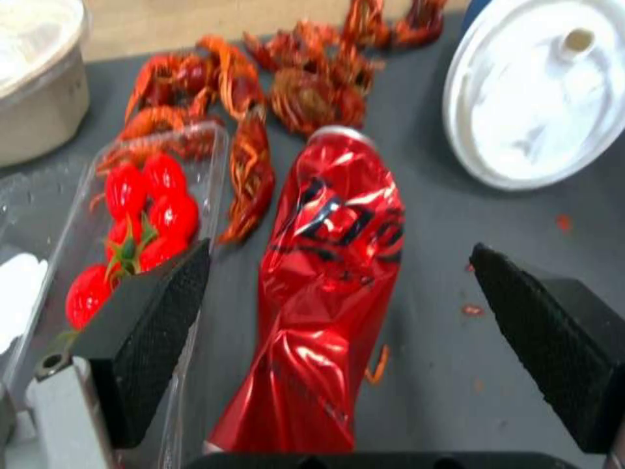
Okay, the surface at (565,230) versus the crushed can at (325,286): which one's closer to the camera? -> the crushed can at (325,286)
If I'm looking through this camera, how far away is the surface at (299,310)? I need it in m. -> 0.130 m
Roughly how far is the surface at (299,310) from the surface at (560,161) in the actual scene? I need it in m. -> 0.158 m
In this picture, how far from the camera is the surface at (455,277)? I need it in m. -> 0.180 m
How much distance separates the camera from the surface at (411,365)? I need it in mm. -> 163 mm
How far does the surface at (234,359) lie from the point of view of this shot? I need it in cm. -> 17.8 cm
